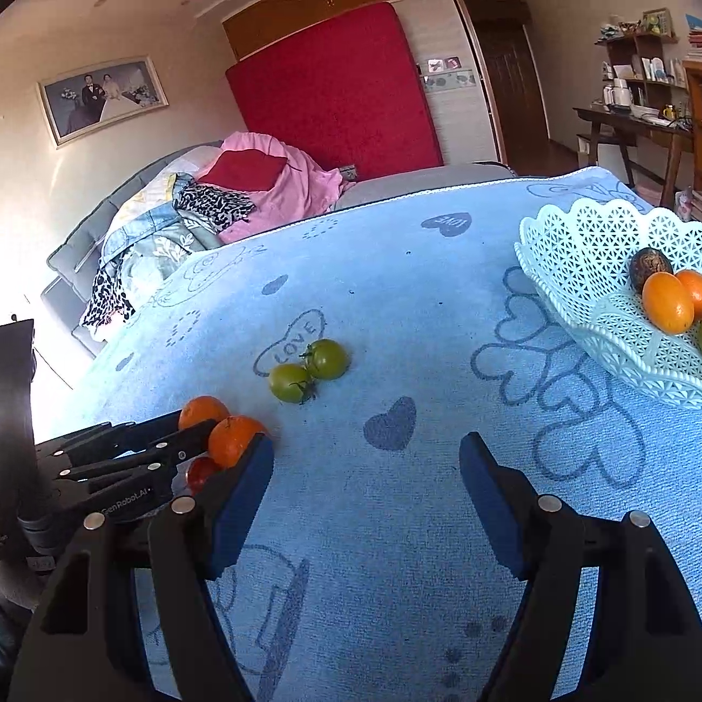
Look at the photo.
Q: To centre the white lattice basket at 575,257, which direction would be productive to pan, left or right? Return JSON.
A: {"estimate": "right"}
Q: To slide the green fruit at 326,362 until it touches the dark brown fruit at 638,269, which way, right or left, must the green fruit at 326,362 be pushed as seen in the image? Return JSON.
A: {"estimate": "right"}
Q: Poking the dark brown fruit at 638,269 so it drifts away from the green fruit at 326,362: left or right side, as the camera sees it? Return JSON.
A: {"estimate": "left"}
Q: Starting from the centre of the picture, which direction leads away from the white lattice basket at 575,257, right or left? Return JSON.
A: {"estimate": "left"}
